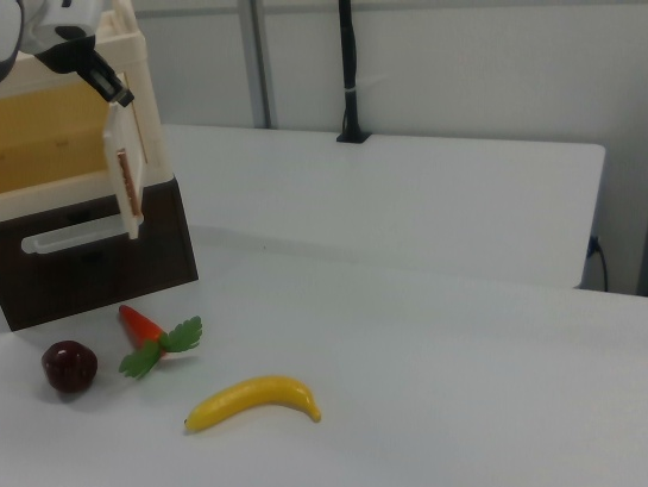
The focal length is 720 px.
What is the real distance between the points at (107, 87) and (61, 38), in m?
0.101
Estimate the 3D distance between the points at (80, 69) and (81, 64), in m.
0.007
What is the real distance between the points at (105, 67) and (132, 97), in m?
0.084
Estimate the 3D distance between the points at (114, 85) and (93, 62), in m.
0.036
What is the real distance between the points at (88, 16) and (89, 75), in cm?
11.2
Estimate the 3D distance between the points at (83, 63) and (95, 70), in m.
0.022
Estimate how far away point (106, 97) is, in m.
0.909
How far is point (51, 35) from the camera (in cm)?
80.9
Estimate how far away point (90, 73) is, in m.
0.900
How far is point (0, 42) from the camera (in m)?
0.724
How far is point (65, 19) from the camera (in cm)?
79.4
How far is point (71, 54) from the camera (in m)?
0.861
